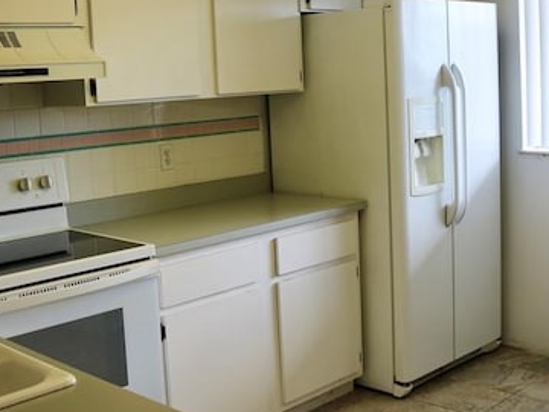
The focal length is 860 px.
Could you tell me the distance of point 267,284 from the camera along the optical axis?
3406 mm

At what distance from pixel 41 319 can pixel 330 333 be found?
4.65 ft

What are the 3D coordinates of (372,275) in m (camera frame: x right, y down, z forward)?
(0.43, 0.31, 3.80)

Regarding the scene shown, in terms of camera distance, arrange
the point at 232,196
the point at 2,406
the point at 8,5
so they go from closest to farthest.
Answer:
the point at 2,406 < the point at 8,5 < the point at 232,196

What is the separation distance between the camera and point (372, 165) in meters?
3.69

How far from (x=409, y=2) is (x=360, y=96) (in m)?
0.45

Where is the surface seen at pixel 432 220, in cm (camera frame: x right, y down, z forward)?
(69, 6, 377)

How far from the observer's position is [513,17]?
13.5ft

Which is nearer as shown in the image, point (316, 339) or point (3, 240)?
point (3, 240)

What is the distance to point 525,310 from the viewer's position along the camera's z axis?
4.31 metres

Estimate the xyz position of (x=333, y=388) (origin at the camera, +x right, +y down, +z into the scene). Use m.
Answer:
(0.26, 0.79, 3.77)

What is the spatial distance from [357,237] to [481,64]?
3.30 feet

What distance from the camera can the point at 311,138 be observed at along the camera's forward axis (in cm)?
391

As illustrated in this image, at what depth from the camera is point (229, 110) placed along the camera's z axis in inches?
155

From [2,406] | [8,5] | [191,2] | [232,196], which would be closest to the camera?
[2,406]

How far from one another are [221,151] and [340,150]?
1.79ft

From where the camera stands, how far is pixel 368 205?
374 centimetres

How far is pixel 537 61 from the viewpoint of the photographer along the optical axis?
4075 millimetres

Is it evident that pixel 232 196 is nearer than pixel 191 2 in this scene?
No

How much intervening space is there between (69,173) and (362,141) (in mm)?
1230

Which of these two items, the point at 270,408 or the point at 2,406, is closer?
the point at 2,406

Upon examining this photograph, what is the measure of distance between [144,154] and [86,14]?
751 mm

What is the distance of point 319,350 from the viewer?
3641 mm
